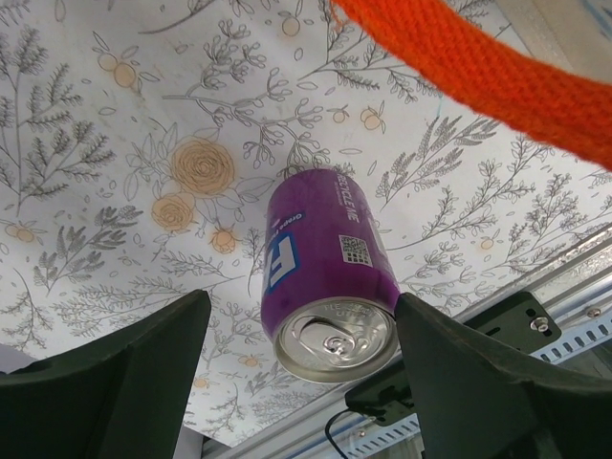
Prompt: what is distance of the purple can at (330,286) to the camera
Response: Approx. 14.7 centimetres

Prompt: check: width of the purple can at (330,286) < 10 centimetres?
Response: Yes

